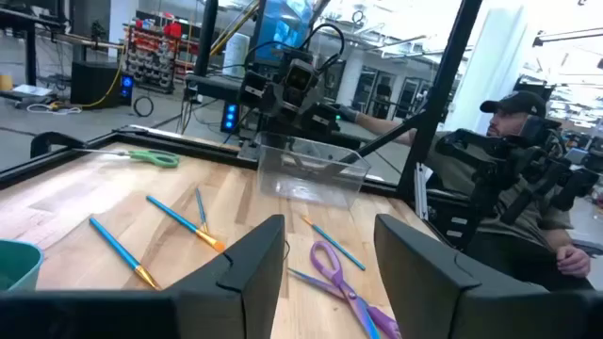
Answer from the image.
how much do we shift the wrist sideways to center the fingers on the purple-handled scissors
I need it in inches. Answer in JSON. Use signs: + is left.
=> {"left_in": -2.6}
If we only count the gripper's forward direction, how far is the purple-handled scissors from the fingertips? I need it in inches. Answer in JSON.
=> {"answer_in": 7.2}
in gripper-cam coordinates, is the purple-handled scissors an up move or a down move? Answer in JSON.
=> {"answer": "down"}
